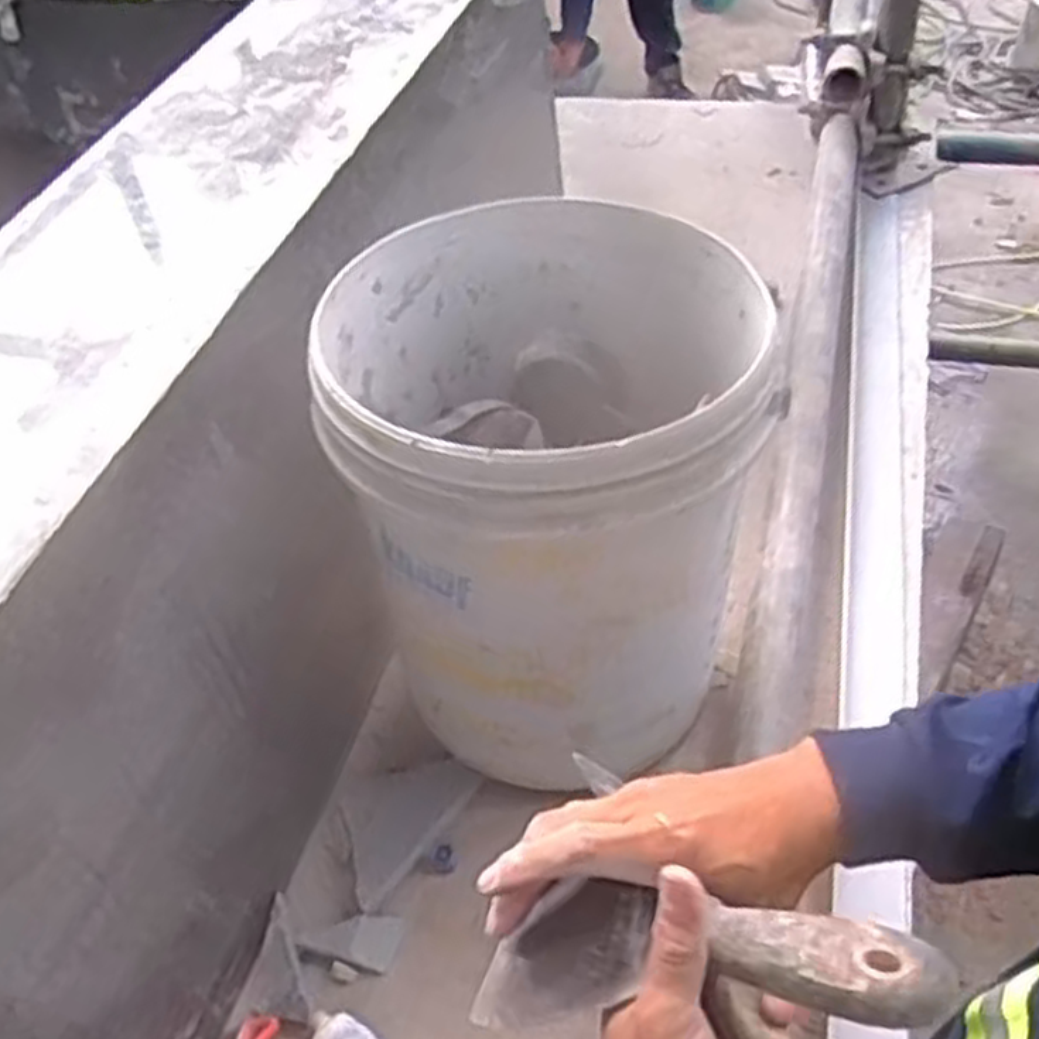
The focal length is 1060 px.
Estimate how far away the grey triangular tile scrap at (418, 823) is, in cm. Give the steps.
Edge pixels: (475, 771), (356, 908)
Real size ≈ 13.9 cm
Apparent size = √((475 - 356)² + (908 - 771)²) = 181 px
Depth = focal length × real size / apparent size = 1060 × 13.9 / 181 = 81.4 cm
